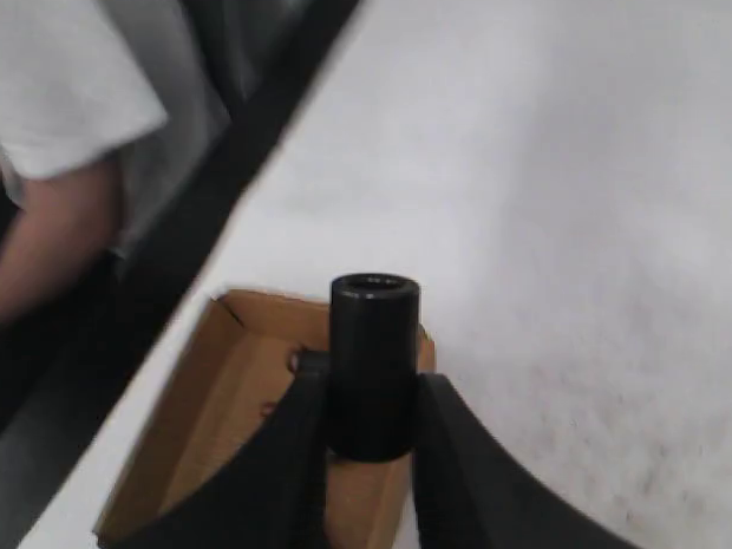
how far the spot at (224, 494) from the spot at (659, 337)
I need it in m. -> Roughly 0.348 m in a straight line.
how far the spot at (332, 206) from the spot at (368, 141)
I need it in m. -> Roughly 0.076 m in a straight line.
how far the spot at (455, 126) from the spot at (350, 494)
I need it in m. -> Roughly 0.306 m in a straight line.
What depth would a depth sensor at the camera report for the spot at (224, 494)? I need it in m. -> It's roughly 0.075 m from the lens.
